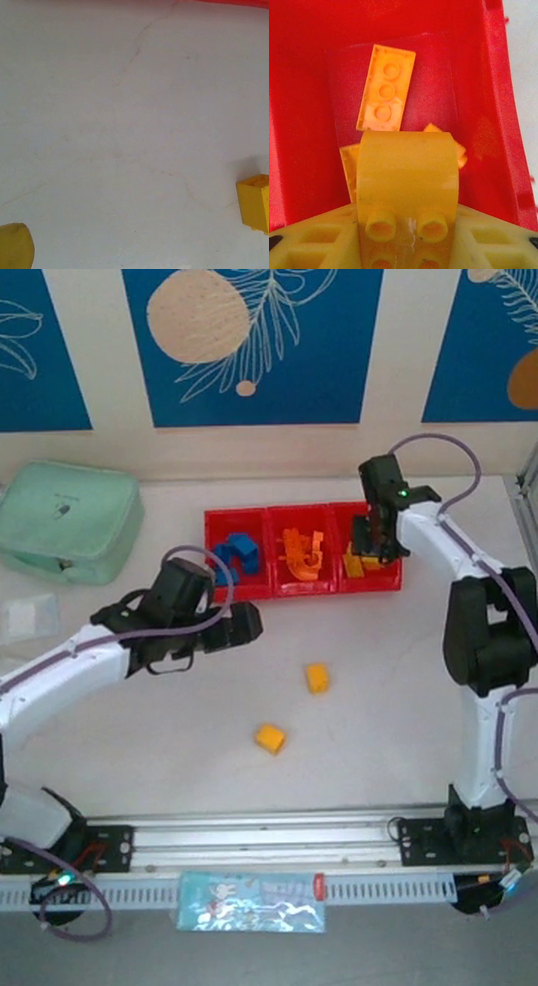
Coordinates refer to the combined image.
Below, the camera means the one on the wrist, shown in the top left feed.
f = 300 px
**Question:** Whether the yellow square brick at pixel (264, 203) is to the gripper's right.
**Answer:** Yep

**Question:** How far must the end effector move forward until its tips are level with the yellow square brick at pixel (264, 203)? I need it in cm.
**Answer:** 12.1 cm

